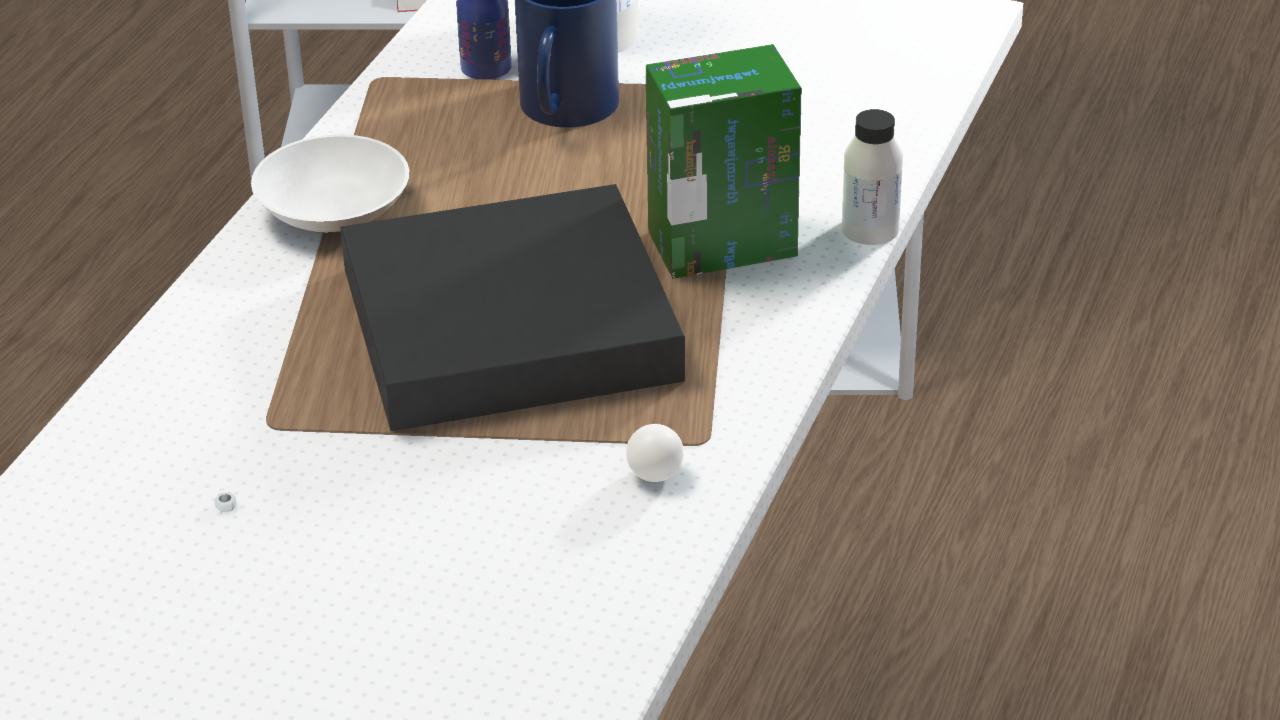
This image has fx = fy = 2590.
Out of the bowl and the nut, the one further from the camera is the bowl.
Measured in 3D, the distance from the bottle at (872,180) to the mug at (567,60) is 0.29 m.
In camera coordinates, the mug has a depth of 2.11 m.
